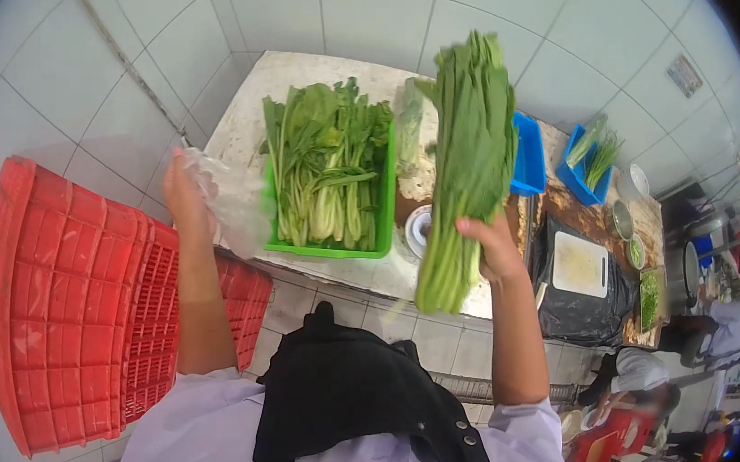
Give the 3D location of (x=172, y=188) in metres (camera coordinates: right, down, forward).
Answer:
(-0.278, -0.063, 0.321)

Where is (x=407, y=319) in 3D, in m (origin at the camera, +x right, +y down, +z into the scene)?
(0.224, 0.514, 1.575)

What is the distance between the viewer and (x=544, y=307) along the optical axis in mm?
740

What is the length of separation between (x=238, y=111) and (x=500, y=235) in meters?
0.908

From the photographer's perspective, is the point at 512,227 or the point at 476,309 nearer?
the point at 476,309

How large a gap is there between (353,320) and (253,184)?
1072mm

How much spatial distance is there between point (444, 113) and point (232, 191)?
2.291ft

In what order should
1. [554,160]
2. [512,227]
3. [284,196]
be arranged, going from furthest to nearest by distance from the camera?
[554,160]
[512,227]
[284,196]

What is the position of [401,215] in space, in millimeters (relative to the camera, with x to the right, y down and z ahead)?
(90, -45, 801)

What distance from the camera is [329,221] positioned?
645 mm

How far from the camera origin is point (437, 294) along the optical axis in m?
0.374

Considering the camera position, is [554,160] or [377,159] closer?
[377,159]

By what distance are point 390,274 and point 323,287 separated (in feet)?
2.973

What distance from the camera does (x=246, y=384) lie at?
0.259m

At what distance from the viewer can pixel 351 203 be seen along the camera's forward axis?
686mm

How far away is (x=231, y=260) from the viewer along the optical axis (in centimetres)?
94.7

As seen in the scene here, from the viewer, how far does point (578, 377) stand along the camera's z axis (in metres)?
1.408

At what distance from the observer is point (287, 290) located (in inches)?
62.61

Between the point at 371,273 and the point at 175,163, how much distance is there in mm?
543

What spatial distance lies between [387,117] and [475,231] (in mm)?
467

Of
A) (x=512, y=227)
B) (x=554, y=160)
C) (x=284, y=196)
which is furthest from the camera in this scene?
(x=554, y=160)

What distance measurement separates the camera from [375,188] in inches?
30.72
